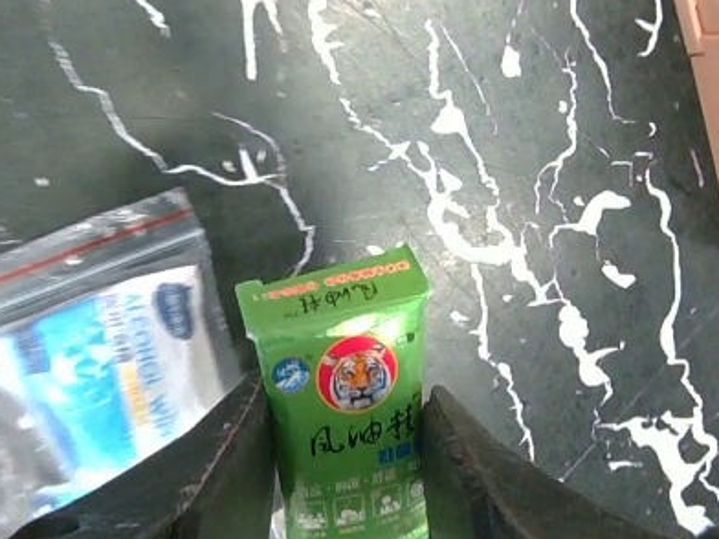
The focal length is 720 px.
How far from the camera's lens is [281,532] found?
8.09 inches

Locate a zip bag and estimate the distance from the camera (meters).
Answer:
(59, 382), 0.171 meters

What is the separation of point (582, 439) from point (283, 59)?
5.56 inches

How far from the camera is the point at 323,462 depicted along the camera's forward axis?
13.4 cm

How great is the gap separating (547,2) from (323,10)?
56 millimetres

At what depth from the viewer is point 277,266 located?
18.7 cm

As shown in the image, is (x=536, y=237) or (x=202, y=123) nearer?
(x=202, y=123)

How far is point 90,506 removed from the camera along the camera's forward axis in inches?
3.10

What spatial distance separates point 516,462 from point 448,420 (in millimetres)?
20

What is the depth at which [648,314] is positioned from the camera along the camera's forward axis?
0.211 m

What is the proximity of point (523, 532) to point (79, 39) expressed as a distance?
5.76 inches

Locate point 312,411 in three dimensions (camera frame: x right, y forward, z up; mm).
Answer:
(-8, 130, -26)

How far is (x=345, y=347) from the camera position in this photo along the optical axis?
0.128 metres

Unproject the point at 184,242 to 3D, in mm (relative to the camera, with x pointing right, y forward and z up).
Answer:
(-42, 172, 6)

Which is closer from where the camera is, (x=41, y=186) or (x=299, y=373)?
(x=299, y=373)

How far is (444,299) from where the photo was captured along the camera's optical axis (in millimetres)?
198

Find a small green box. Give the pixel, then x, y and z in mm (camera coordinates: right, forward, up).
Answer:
(329, 376), at (-5, 129, -19)

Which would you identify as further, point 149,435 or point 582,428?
point 582,428

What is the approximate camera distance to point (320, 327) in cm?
12.7
